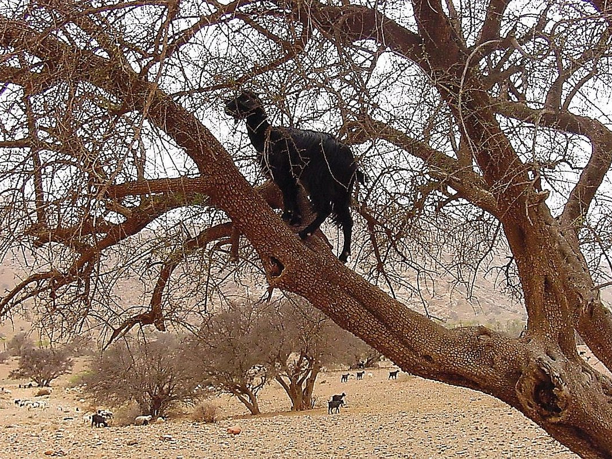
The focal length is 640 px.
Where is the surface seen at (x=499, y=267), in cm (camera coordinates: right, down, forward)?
(166, 32, 543)

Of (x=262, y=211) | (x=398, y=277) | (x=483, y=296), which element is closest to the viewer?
(x=262, y=211)

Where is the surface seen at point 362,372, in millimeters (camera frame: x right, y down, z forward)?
(2428, 6136, 27365)

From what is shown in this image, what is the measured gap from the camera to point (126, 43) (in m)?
3.29

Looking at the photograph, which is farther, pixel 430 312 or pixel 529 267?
pixel 430 312

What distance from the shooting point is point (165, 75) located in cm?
346

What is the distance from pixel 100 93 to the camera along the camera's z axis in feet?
11.5

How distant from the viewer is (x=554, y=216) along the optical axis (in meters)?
5.05

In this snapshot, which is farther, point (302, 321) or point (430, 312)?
point (430, 312)

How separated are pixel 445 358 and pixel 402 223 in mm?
1040

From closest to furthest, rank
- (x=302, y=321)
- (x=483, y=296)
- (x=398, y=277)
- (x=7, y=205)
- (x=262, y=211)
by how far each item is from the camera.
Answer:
(x=7, y=205), (x=262, y=211), (x=398, y=277), (x=302, y=321), (x=483, y=296)

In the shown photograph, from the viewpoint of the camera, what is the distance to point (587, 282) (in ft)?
13.4

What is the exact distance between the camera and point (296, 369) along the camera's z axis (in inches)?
771

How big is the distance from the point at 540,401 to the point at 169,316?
266 centimetres

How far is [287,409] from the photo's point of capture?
2046 cm

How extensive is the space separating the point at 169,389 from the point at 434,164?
17444 millimetres

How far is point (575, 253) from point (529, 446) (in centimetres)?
776

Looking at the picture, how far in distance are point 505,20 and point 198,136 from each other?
1988 mm

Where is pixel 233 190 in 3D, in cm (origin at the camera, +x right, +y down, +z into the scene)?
(-43, -23, 375)

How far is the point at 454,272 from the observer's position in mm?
7672

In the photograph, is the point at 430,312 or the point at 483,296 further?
the point at 483,296

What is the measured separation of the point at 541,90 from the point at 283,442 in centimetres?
952

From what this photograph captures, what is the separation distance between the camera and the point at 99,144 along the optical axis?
2.96m
